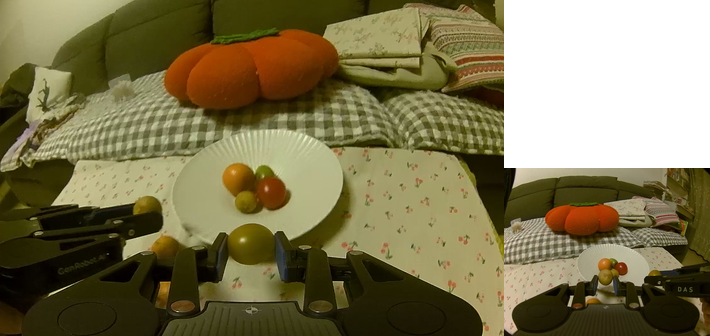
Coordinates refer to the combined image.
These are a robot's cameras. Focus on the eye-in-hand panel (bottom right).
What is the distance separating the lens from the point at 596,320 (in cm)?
4.7

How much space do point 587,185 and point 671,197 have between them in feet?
4.747

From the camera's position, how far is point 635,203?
59.1 cm

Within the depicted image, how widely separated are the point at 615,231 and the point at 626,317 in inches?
17.09

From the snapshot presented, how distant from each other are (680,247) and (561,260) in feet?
2.794

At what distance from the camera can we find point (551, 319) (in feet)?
0.136

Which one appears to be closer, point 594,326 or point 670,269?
point 594,326

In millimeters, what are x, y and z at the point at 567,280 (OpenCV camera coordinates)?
(-103, 70, 241)

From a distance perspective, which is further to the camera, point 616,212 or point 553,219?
point 616,212

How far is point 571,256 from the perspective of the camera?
1.048 ft

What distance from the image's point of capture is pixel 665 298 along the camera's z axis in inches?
2.42

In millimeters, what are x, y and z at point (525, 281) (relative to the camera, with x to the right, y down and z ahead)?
(-243, 82, 206)

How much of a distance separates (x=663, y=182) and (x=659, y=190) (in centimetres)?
45.4

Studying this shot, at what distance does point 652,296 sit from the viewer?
0.226 feet

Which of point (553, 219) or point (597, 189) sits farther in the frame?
point (597, 189)

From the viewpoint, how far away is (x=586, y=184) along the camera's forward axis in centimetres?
66.9

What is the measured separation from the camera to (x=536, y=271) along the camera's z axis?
0.249 metres
